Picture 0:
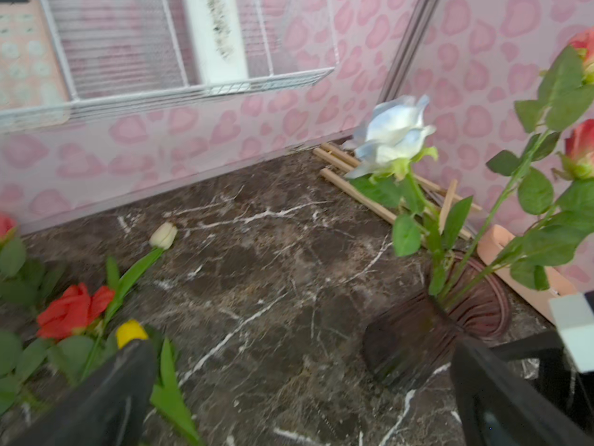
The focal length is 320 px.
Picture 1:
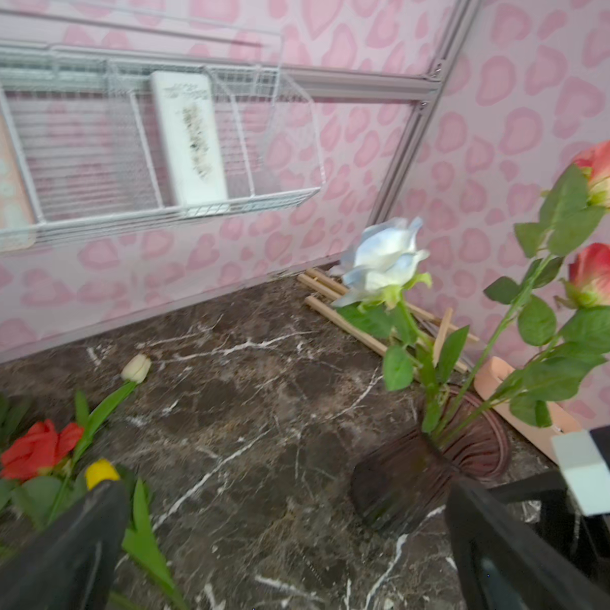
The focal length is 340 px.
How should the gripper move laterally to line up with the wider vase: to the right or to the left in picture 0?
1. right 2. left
1.
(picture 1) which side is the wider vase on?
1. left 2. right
2.
